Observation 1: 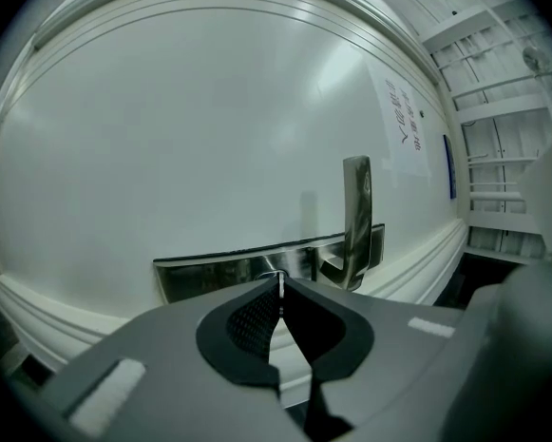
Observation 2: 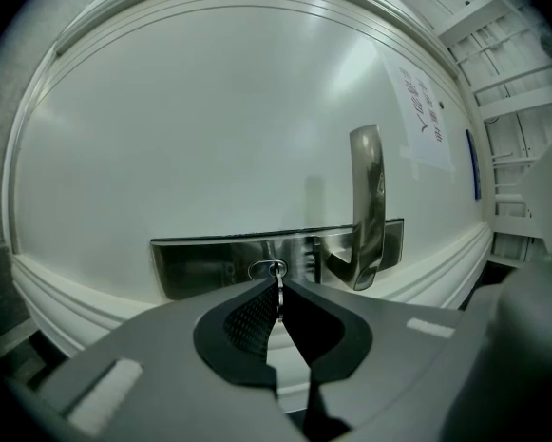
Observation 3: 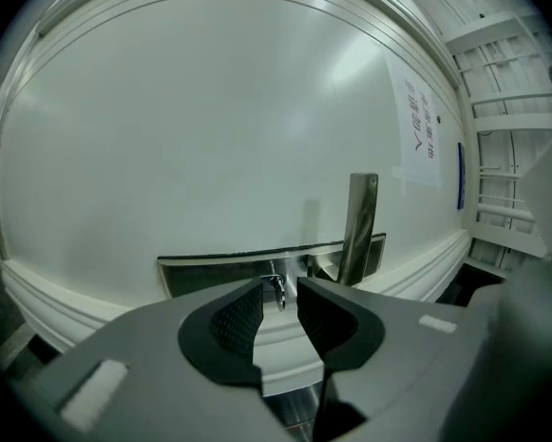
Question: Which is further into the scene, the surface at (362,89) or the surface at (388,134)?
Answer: The surface at (388,134)

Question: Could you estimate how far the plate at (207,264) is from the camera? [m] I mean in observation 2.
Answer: Approx. 0.125 meters

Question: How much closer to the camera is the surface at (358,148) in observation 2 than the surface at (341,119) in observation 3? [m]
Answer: 0.059 meters

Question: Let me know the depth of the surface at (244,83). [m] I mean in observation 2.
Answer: Approx. 0.122 meters

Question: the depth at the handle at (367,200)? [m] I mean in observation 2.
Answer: Approx. 0.094 meters

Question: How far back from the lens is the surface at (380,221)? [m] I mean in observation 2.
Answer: Approx. 0.090 meters

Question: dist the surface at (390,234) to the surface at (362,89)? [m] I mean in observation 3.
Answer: Approx. 0.247 meters

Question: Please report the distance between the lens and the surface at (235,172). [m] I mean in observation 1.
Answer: Approx. 0.138 meters

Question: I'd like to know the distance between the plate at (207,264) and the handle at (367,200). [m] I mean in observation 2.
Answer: Approx. 0.146 meters

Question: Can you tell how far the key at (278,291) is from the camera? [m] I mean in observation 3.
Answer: Approx. 0.159 meters

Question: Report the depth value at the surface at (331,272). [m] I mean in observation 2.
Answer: Approx. 0.146 meters

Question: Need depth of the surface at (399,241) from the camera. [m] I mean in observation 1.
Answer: Approx. 0.236 meters

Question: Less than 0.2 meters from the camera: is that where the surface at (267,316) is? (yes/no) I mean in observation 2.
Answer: Yes

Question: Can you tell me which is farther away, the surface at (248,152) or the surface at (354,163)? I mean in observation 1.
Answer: The surface at (248,152)

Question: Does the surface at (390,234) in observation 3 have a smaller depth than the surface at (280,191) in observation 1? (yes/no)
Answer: No

